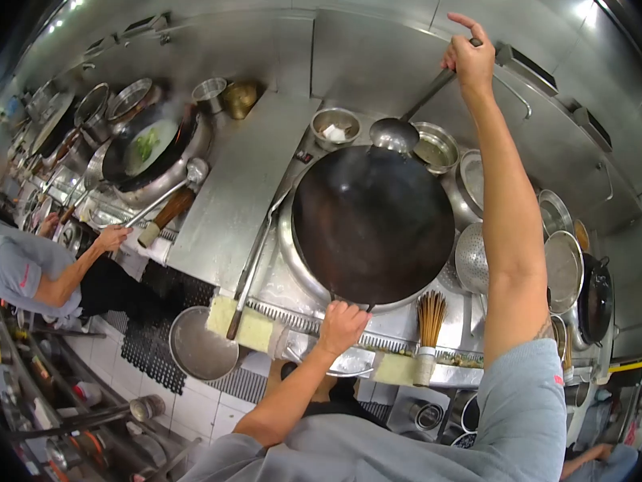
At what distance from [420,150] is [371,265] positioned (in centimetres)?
51.1

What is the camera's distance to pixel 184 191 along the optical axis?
2.818 ft

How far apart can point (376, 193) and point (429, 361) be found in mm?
539

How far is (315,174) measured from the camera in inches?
25.72

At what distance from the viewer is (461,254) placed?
30.92 inches

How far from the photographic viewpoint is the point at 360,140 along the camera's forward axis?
3.301ft

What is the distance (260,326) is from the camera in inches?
26.70

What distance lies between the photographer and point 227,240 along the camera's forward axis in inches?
30.18

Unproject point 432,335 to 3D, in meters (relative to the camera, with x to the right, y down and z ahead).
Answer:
(0.340, 0.293, 0.662)

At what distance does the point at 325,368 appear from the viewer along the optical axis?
0.484 meters

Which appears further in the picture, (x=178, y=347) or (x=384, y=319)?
(x=178, y=347)

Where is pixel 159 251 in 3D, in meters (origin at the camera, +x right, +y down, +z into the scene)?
(-0.582, 0.037, 0.749)

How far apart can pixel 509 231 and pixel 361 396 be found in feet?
4.960

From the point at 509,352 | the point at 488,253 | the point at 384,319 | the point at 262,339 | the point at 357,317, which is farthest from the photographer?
the point at 384,319

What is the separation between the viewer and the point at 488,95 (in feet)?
0.772

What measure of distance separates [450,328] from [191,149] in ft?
4.004

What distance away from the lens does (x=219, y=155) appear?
932 millimetres

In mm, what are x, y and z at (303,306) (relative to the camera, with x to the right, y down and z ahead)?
(-57, 207, 759)

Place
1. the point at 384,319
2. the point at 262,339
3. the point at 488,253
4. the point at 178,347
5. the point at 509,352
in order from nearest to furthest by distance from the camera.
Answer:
the point at 509,352 < the point at 488,253 < the point at 262,339 < the point at 384,319 < the point at 178,347

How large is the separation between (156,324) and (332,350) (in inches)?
65.55

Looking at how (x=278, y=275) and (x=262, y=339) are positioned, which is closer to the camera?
(x=262, y=339)

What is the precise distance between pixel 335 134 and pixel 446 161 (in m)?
0.476

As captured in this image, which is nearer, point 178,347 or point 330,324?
point 330,324
